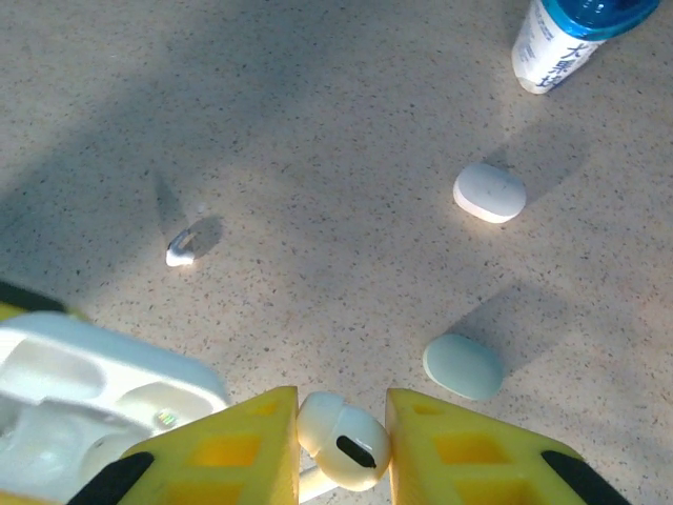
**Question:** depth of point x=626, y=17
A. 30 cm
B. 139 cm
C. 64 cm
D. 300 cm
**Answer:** A

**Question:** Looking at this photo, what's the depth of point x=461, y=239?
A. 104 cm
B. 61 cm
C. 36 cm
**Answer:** C

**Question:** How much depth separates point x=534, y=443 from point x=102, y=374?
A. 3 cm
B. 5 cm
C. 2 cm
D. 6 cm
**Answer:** A

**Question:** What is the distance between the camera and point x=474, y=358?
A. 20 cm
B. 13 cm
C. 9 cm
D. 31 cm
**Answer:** D

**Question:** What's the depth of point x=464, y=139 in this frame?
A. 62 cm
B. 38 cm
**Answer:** B

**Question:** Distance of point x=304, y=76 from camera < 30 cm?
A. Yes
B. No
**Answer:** B

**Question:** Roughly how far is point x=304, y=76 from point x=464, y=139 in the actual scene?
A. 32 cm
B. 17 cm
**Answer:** B

